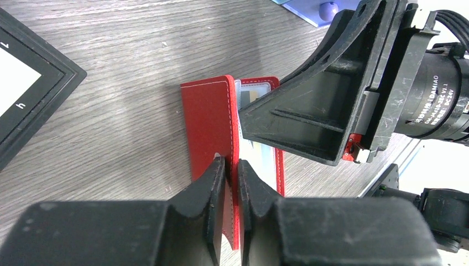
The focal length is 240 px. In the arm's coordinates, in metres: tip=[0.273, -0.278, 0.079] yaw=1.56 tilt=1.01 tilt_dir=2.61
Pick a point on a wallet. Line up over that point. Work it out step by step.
Wallet: at (215, 96)
Spot straight below the gripper: (192, 154)
Offset right in the picture ≈ -0.009 m, ignoring height (the point only appears right of the landing spot because of the viewpoint)
Offset up in the picture ≈ 0.040 m
Picture right, in the arm's axes = (cos(yaw), sin(yaw)) = (cos(1.56), sin(1.56)) = (0.011, 1.000)
Picture up, in the arm's axes = (-sin(yaw), cos(yaw)) = (-1.000, 0.011)
Move = offset right * picture right + offset up * picture up = -0.009 * (0.011, 1.000) + 0.040 * (-1.000, 0.011) = (-0.040, -0.009) m
Target = tip + move = (0.273, -0.278) + (-0.040, -0.009) = (0.233, -0.287) m
Distance to move = sqrt((-0.040)^2 + (-0.009)^2) = 0.041 m
Lined up to begin with (within 0.02 m)? 0.041 >= 0.02, so no
